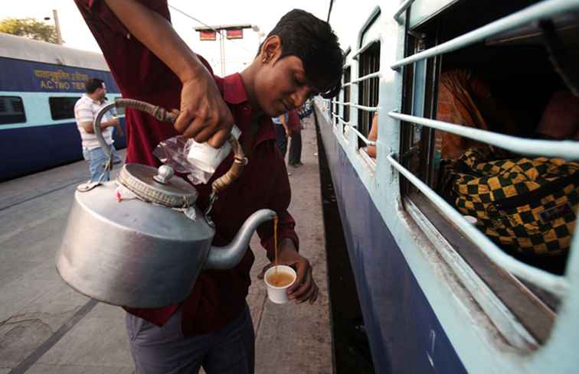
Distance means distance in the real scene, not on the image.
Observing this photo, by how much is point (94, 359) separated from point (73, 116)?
805cm

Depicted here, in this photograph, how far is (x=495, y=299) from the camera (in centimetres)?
69

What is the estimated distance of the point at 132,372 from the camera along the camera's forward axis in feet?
7.37

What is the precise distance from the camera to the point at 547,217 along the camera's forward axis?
1.15 m

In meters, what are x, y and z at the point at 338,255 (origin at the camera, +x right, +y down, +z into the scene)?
(0.69, 0.97, 5.07)

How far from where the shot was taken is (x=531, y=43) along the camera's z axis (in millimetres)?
2174

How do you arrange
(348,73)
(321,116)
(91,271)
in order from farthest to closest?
(321,116) > (348,73) > (91,271)

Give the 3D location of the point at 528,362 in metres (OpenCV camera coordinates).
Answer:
(0.35, 0.26, 0.53)

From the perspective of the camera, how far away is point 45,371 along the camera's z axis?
229cm

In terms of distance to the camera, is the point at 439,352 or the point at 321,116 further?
the point at 321,116

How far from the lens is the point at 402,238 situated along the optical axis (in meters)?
1.26

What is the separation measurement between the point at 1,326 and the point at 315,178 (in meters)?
5.14

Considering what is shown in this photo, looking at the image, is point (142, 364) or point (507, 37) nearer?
point (142, 364)

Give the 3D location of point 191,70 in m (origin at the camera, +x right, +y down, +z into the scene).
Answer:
(-0.23, -0.27, 0.83)

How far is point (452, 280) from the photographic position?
32.9 inches

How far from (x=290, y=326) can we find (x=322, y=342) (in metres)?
0.28

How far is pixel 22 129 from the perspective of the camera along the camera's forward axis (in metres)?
7.30

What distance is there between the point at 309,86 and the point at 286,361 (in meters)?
1.76

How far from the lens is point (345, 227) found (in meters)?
3.99

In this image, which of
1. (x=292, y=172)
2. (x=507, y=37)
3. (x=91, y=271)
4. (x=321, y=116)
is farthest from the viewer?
(x=321, y=116)

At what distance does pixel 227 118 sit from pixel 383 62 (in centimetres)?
108

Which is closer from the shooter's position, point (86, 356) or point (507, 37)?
point (507, 37)

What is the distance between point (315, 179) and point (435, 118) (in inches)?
217
